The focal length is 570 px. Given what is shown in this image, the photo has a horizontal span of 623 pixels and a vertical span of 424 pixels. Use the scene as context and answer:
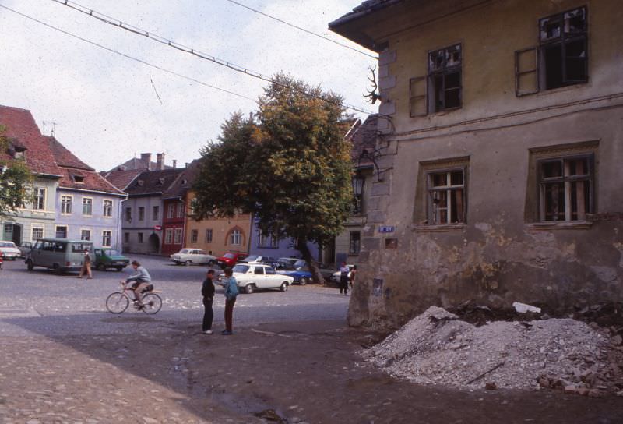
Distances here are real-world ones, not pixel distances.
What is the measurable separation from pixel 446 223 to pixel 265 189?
1961 cm

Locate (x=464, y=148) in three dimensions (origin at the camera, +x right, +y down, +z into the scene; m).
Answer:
(3.51, -1.45, 13.12)

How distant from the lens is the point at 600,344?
347 inches

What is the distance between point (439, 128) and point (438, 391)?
7.18 meters

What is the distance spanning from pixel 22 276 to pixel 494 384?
1147 inches

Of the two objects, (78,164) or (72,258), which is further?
(78,164)

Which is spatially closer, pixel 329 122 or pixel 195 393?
pixel 195 393

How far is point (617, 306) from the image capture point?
10211mm

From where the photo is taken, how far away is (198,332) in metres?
15.0

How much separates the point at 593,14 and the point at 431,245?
19.2ft

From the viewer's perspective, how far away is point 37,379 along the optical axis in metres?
8.58

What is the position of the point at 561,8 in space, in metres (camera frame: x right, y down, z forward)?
(5.12, -4.16, 11.74)

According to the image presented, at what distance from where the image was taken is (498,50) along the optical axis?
1273cm

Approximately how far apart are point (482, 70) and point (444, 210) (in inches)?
131

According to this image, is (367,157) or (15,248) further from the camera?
(15,248)

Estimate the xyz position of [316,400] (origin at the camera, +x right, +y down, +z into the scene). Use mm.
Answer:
(73, 2709, 8242)

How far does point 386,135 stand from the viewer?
14.8 m

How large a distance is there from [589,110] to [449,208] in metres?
3.74

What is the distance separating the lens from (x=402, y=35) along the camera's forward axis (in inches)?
579

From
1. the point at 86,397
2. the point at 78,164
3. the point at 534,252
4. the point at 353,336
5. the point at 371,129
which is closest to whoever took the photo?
the point at 86,397

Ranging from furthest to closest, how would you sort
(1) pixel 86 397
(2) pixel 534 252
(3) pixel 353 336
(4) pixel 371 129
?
(4) pixel 371 129 > (3) pixel 353 336 > (2) pixel 534 252 > (1) pixel 86 397

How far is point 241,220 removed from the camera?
54938 mm

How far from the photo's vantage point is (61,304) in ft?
64.6
